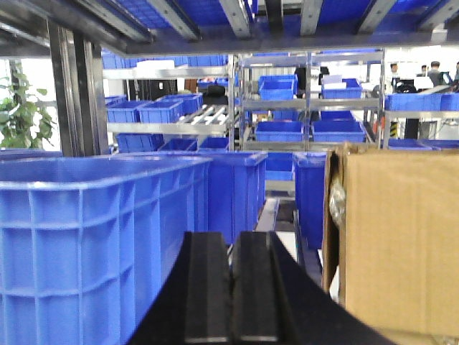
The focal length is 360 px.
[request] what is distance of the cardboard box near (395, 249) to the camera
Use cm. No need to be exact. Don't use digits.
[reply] Thirty-two centimetres.
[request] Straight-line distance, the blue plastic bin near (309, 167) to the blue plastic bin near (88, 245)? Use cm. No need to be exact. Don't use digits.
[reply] Forty-five centimetres.
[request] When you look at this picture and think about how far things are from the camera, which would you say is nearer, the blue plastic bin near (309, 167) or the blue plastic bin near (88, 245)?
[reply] The blue plastic bin near (88, 245).
